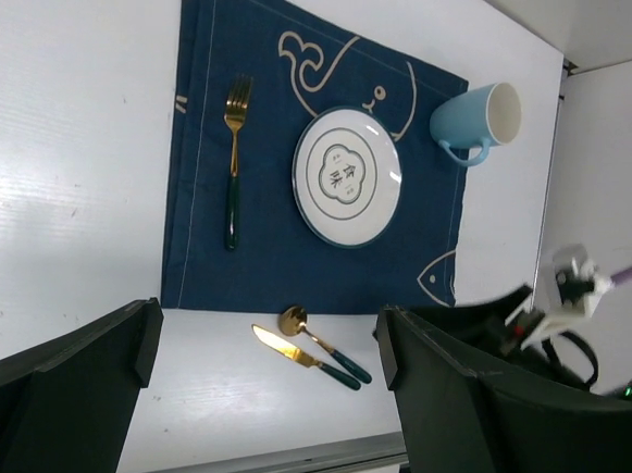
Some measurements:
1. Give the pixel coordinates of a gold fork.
column 233, row 162
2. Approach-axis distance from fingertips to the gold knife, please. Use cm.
17.8cm
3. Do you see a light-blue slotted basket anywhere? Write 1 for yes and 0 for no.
0
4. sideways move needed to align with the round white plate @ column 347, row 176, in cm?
right: 8.6cm
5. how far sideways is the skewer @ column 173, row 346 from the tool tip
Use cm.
I don't see a skewer.
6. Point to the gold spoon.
column 330, row 349
